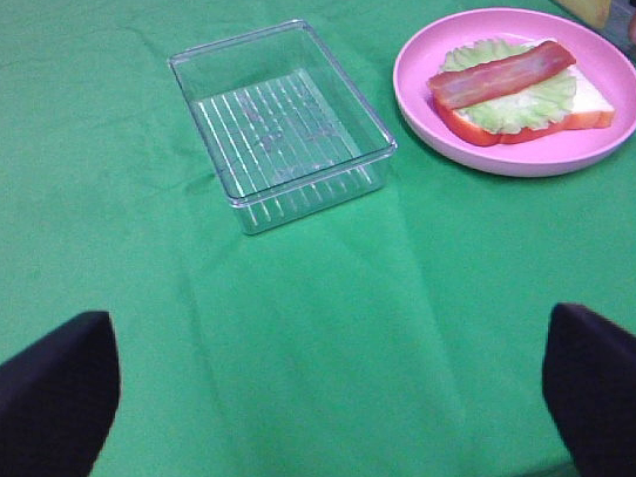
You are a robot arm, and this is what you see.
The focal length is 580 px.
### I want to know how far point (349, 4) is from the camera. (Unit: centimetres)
The distance from the camera to point (349, 4) is 62.5 centimetres.

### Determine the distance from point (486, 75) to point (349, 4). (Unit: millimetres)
Point (349, 4) lies at a distance from point (486, 75) of about 207 millimetres.

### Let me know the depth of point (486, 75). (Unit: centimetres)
The distance between the lens and point (486, 75) is 49.7 centimetres.

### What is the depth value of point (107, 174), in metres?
From the viewpoint of this photo, point (107, 174) is 0.491 metres away.

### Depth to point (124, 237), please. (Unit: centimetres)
Measured from the camera, point (124, 237) is 45.1 centimetres away.

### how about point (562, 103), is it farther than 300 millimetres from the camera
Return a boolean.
True

